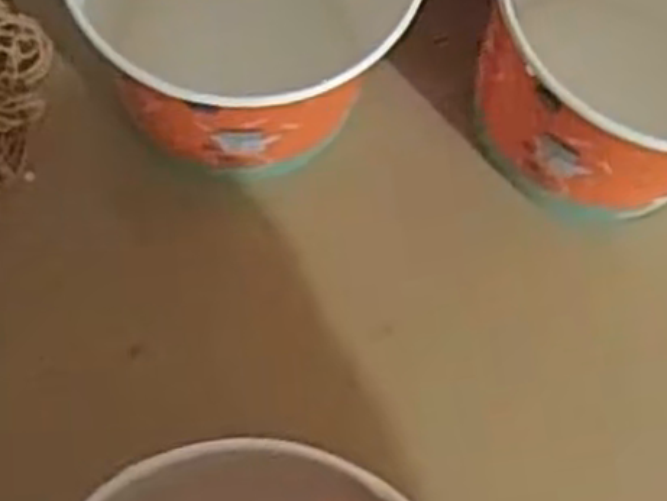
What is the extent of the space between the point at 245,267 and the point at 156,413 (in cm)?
8.6

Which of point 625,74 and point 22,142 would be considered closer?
point 22,142

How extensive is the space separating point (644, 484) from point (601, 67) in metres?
0.228

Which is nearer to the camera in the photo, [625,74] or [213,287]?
[213,287]

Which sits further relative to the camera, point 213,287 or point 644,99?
point 644,99

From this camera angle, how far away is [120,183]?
0.570 metres

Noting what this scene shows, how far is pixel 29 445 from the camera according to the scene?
1.784ft

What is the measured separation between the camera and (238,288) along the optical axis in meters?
0.566

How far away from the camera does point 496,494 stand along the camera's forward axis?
553mm

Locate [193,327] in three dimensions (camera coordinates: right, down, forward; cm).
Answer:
(-7.2, 3.9, 56.4)

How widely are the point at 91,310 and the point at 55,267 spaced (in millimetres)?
29

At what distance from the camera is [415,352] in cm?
56.1

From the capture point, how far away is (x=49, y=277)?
1.828ft

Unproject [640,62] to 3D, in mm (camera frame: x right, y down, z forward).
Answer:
(168, -103, 620)

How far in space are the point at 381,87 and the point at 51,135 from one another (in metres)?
0.174

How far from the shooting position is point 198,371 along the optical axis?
0.560m

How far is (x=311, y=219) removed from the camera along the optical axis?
0.567m

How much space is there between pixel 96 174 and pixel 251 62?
0.325 ft

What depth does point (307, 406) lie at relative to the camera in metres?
0.553

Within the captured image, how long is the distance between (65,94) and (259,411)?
0.192 meters

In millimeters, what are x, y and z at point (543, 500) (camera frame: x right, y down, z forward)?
(102, 122, 557)
